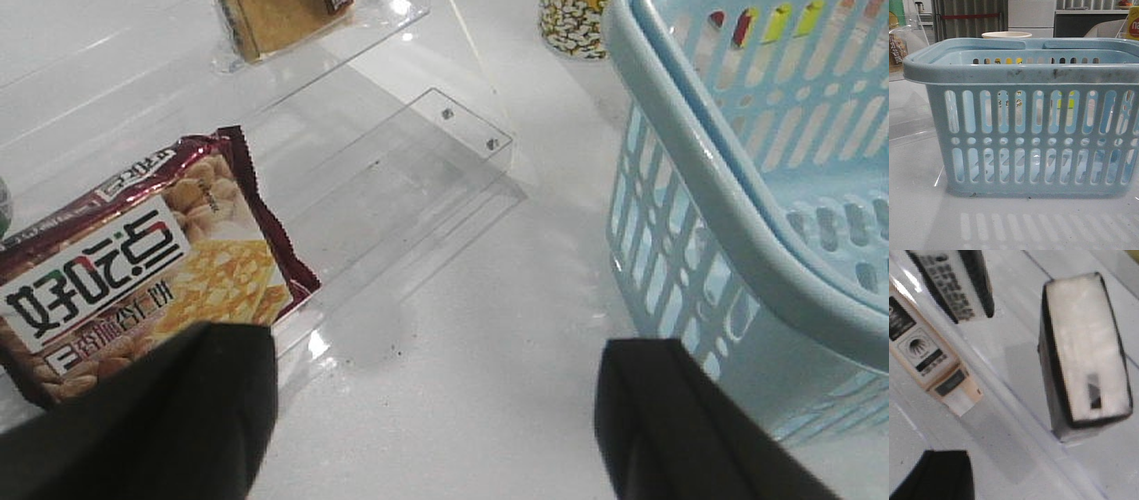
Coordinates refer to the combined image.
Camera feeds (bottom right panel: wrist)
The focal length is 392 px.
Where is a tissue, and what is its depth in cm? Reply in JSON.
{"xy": [1084, 353], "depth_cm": 13.7}
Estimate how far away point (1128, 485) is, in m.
0.270
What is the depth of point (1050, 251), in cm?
31.7
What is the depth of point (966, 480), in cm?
10.6
